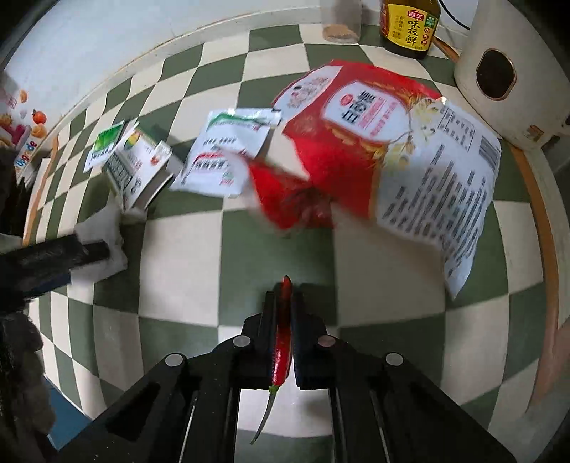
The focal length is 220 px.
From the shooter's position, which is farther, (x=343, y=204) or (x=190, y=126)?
(x=190, y=126)

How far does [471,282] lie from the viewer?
118 mm

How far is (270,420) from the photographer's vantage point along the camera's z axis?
0.377 ft

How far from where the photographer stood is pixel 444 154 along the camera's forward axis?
12.3cm

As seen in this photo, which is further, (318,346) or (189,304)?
(189,304)

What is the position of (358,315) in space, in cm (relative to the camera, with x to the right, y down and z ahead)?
(4.7, 4.6, 12.7)

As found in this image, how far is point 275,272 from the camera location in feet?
0.46

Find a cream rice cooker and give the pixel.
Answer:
(505, 74)

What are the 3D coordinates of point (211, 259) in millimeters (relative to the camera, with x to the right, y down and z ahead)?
(-50, 12, 149)

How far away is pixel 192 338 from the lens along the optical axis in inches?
5.35

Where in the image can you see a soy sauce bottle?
[409, 25]

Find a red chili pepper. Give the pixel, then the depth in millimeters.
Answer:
(281, 342), 107 millimeters

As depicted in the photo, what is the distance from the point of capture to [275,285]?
0.14 m

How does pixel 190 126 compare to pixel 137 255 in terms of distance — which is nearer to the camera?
pixel 137 255

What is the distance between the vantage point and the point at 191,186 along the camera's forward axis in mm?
165

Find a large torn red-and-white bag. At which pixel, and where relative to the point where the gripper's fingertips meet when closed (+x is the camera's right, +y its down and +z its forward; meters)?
[385,152], offset (0.073, -0.101, 0.010)

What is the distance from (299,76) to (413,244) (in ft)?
0.66

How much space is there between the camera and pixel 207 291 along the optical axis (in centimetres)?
14.4

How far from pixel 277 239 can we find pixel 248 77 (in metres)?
0.20

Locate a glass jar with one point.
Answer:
[341,21]

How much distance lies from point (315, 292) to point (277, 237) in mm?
44

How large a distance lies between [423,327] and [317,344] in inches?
3.63
